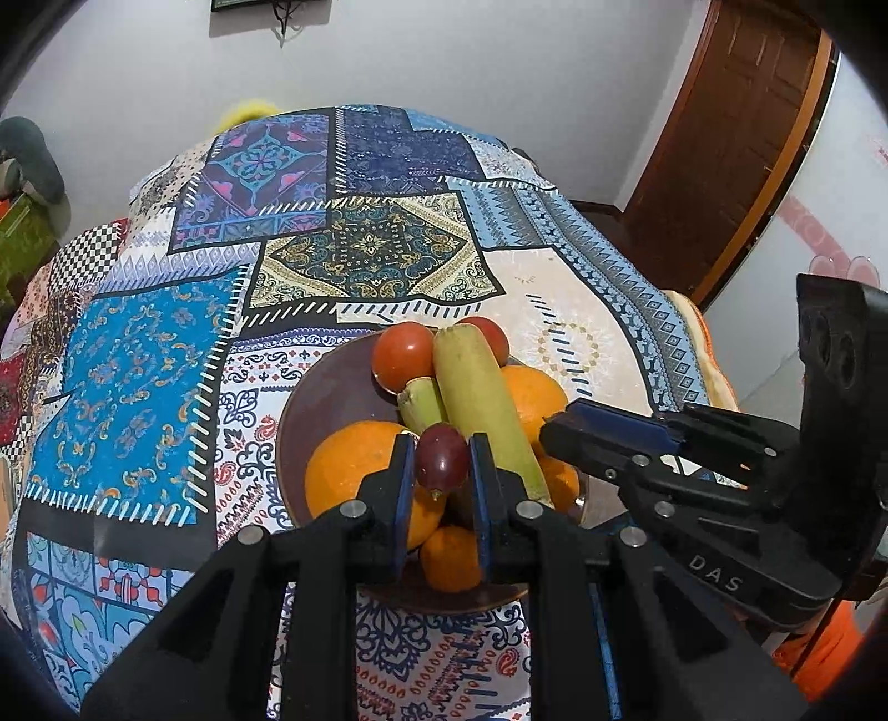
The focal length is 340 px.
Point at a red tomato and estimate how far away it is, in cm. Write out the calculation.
Location: (402, 351)
Opposite edges: (402, 323), (402, 390)
Apparent span = 390 - 323 = 67 px
Physical span ≈ 4.1 cm
Distance from the camera = focal length · physical span / apparent span = 340 · 4.1 / 67 = 20.8 cm
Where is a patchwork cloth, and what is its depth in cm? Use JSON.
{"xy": [159, 351], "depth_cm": 20.6}
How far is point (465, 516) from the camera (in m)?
0.147
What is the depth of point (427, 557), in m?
0.138
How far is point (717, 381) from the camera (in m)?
0.282
